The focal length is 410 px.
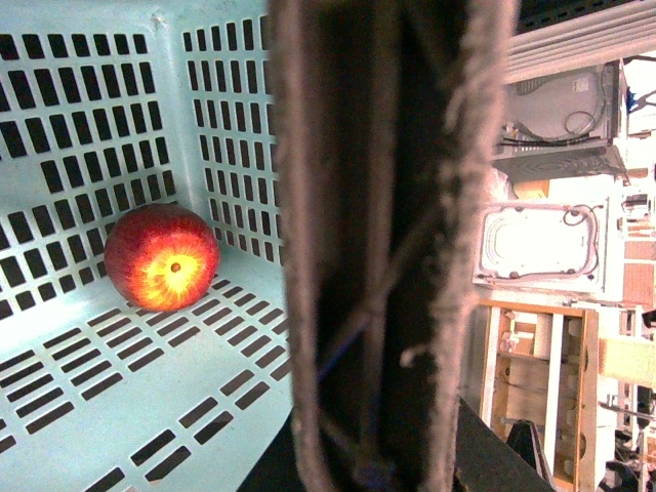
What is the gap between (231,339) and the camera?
0.925ft

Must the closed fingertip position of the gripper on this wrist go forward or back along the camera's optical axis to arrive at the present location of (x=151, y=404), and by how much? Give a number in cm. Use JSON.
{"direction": "forward", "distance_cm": 13.4}

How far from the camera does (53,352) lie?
26.8 centimetres

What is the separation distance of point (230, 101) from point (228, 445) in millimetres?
260

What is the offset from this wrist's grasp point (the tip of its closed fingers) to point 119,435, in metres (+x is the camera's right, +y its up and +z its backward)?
(-0.121, -0.078, -0.116)

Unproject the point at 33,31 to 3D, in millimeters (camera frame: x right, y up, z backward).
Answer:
(-170, 127, -235)

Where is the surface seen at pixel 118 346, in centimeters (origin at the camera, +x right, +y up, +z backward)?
(-14.0, -6.5, -27.3)

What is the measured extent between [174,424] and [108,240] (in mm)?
133

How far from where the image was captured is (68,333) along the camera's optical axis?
0.930 ft

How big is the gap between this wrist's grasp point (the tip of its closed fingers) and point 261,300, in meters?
0.222

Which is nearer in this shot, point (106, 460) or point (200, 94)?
point (106, 460)

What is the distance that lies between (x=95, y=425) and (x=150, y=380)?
1.44 inches

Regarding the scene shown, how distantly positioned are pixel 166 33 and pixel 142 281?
0.169 m

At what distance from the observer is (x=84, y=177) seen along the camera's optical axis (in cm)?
27.3

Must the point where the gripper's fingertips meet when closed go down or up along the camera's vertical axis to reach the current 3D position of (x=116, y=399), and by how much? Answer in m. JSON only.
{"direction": "down", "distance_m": 0.066}

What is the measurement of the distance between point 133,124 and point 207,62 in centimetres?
6.8

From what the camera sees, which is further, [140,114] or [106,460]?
[140,114]

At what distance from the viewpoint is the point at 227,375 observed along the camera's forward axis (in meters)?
0.257

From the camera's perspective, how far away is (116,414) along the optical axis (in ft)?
0.751

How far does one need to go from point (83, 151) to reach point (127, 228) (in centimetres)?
5.8

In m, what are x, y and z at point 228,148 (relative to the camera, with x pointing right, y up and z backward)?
(-0.072, 0.075, -0.297)

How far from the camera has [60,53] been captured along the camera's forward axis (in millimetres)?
244

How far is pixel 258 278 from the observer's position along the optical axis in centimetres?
32.1

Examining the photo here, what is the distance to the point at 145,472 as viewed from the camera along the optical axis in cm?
20.2
